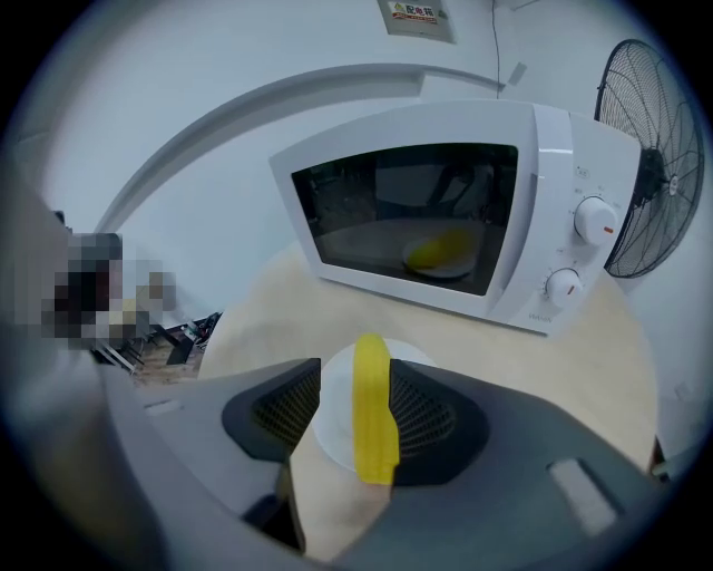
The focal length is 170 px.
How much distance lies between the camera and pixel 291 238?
1146 mm

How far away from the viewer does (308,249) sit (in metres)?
0.32

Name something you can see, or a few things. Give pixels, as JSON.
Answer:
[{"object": "glass something yellowish", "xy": [441, 251]}, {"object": "cob", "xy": [372, 414]}]

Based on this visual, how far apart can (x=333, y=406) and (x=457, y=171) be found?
0.891 feet

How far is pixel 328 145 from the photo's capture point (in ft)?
0.53

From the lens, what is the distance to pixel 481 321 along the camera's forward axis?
21.2cm

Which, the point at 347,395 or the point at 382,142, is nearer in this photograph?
the point at 382,142

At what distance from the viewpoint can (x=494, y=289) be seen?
167mm

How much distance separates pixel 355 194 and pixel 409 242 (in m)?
0.09

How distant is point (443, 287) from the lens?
8.31 inches

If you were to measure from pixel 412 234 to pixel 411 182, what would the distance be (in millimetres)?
61

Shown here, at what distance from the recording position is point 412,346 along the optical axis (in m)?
0.20

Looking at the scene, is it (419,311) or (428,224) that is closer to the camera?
(428,224)

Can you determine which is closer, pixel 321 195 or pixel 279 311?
pixel 321 195

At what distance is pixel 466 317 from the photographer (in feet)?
0.74

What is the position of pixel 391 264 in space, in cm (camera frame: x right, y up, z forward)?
(4.9, 2.2, 23.9)

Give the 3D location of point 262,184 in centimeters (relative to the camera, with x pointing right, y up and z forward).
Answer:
(-60.3, 60.5, 89.9)

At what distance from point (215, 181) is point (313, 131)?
2.321 ft
